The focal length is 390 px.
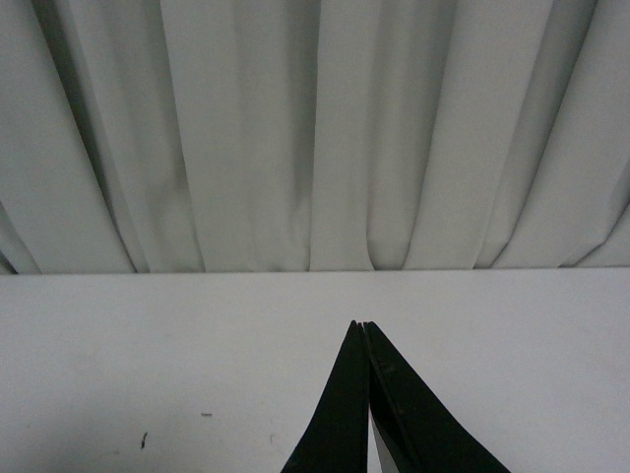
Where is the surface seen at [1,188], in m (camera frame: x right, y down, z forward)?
(-0.364, -0.061, 0.450)

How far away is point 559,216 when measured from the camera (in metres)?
0.463

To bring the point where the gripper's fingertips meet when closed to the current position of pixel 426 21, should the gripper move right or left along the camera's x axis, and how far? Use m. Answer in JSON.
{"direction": "right", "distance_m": 0.093}

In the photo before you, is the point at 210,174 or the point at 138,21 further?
the point at 210,174

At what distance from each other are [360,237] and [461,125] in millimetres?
176

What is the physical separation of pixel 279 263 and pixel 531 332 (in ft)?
1.040

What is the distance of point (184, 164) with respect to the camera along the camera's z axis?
0.442 m

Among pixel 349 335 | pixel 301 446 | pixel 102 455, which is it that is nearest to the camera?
pixel 301 446

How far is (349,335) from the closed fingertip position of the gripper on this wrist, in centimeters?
0.8

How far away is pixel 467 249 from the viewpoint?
504 mm

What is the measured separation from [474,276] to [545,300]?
0.291 feet

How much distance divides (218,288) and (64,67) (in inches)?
11.70

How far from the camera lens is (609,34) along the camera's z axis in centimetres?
33.9

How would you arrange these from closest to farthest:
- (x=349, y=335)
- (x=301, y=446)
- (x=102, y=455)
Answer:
(x=301, y=446) → (x=349, y=335) → (x=102, y=455)

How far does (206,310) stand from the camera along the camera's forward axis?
478 millimetres

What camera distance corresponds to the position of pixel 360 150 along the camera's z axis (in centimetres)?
40.5

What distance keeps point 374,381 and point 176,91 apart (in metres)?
0.373

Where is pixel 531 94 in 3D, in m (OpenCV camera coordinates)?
(0.215, -0.147, 0.387)

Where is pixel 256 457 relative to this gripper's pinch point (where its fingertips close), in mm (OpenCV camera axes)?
(-57, 157, 223)

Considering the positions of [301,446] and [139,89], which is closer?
[301,446]

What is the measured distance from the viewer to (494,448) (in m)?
0.329

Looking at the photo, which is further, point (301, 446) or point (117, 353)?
point (117, 353)

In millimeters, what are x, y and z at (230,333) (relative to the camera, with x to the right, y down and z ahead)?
(-96, 105, 446)

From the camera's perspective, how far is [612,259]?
533mm

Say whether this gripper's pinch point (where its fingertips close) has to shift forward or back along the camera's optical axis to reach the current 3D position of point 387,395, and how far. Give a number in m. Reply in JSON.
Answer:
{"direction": "back", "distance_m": 0.027}

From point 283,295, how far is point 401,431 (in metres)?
0.442

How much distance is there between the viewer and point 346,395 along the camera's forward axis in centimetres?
7.2
